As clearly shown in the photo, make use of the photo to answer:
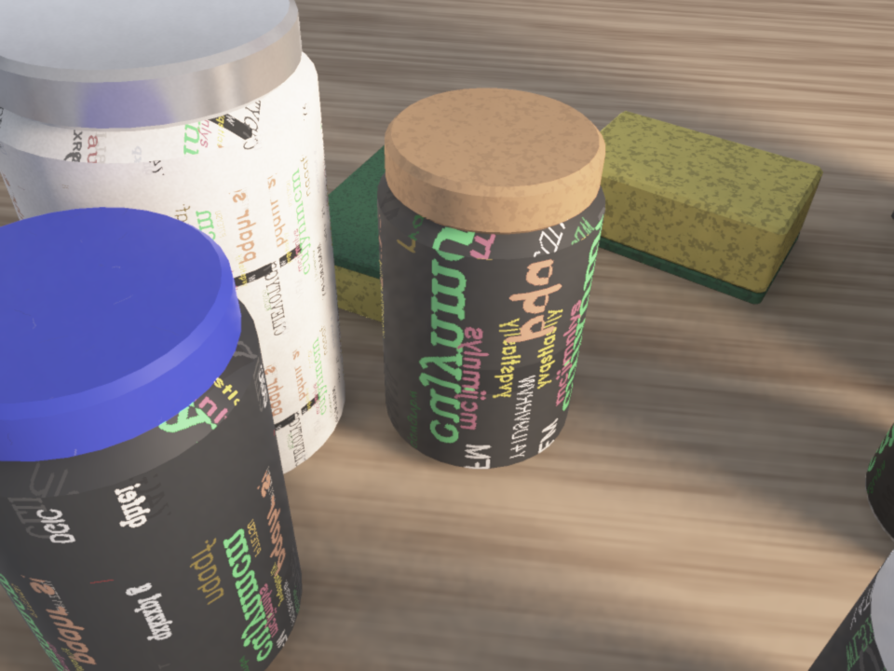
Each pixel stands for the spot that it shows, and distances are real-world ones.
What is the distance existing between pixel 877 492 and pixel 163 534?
0.752 feet

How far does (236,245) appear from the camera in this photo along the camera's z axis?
0.207 m

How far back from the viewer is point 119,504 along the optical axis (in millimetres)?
151

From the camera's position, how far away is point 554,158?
0.218 metres

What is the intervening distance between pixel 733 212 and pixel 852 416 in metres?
0.098

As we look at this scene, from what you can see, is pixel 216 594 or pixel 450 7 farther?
pixel 450 7

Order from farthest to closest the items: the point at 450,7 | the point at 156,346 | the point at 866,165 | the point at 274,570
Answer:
1. the point at 450,7
2. the point at 866,165
3. the point at 274,570
4. the point at 156,346

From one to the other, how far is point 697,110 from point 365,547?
0.379 metres

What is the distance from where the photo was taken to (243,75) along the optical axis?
7.38 inches

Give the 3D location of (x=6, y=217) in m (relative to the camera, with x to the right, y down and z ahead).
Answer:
(-0.223, -0.060, 0.397)

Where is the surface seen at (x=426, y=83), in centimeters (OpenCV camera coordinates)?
(-1.4, -16.9, 52.8)

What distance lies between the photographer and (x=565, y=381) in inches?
10.54

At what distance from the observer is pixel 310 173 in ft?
0.723

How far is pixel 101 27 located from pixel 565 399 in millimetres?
181

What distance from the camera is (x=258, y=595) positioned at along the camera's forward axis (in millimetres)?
201

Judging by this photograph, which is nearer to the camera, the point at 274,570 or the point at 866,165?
the point at 274,570

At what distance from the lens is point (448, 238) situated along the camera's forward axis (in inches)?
8.59
